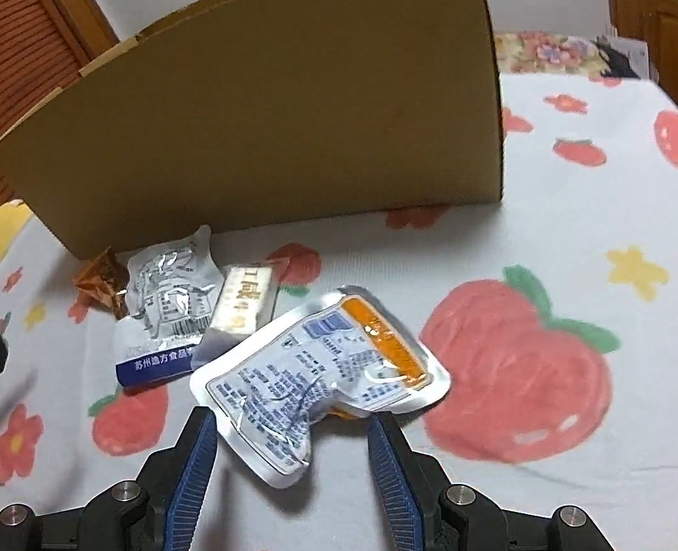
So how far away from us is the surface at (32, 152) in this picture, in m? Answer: Somewhere near 0.177 m.
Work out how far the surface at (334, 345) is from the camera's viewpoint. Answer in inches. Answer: The camera is 5.5 in from the surface at (334, 345).
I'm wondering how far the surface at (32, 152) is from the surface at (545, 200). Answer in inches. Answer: I get 11.4 in.
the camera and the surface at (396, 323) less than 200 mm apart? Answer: Yes
